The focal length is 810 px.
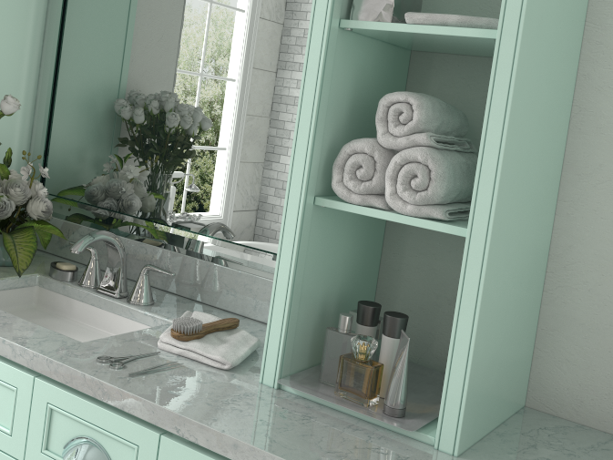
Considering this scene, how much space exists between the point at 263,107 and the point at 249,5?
0.33 meters

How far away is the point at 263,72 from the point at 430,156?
860 millimetres

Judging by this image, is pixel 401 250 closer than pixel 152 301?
Yes

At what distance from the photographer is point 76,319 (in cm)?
257

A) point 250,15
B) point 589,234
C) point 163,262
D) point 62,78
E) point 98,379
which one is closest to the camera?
point 98,379

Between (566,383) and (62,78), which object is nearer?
(566,383)

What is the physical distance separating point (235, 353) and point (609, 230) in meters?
0.95

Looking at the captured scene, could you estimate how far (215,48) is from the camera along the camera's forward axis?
252cm

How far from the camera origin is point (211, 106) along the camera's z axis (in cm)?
253

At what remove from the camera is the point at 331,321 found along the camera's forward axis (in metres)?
2.07

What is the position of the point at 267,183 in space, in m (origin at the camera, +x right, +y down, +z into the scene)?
(-0.12, -0.14, 2.43)

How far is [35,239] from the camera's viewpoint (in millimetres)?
2577

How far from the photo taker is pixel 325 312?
6.70 feet

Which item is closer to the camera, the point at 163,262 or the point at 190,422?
the point at 190,422

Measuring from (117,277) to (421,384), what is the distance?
1014 mm

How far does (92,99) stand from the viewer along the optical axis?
282 cm

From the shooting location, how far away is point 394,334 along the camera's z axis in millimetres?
1879

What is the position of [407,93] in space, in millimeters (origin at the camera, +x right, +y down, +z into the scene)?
(224, -302, 1766)

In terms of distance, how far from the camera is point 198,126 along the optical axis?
2568 mm

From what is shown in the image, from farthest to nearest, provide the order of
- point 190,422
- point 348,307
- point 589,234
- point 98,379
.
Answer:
point 348,307 > point 589,234 > point 98,379 > point 190,422

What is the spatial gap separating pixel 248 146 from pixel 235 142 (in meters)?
0.05

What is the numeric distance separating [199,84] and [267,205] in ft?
1.53

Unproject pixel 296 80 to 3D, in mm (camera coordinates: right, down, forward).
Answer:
(-30, -442, 2359)
